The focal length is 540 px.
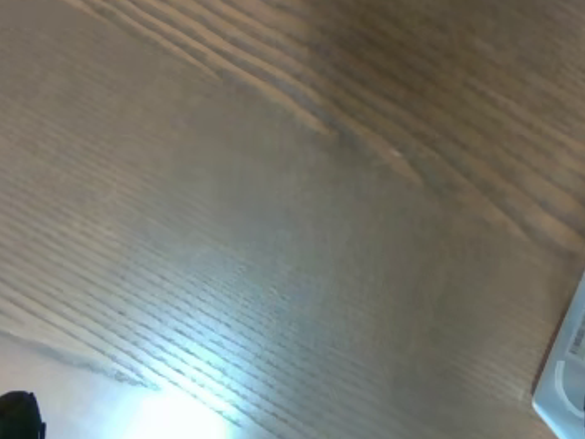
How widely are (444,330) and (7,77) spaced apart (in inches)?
11.85

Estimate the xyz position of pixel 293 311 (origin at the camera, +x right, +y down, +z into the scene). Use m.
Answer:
(0.001, 0.056, 0.328)

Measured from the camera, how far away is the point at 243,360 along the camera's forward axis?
330 mm

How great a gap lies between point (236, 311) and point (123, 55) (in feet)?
0.544

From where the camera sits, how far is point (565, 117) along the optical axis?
32.2 cm

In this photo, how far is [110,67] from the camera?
32.6cm

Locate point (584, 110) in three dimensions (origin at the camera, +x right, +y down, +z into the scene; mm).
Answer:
(181, -68, 321)

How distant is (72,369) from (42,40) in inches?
7.69

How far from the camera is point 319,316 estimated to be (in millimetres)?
328

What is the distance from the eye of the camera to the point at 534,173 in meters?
0.323

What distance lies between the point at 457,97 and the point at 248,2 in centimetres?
13.8

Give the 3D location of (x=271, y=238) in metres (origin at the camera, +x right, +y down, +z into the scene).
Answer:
(-0.012, 0.012, 0.327)

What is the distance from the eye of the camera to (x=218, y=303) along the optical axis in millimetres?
329

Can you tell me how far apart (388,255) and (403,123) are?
80 mm

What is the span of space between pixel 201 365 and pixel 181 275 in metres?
0.056

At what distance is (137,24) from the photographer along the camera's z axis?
1.067 ft

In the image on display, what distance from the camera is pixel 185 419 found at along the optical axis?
0.332 meters

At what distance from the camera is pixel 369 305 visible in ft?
1.074
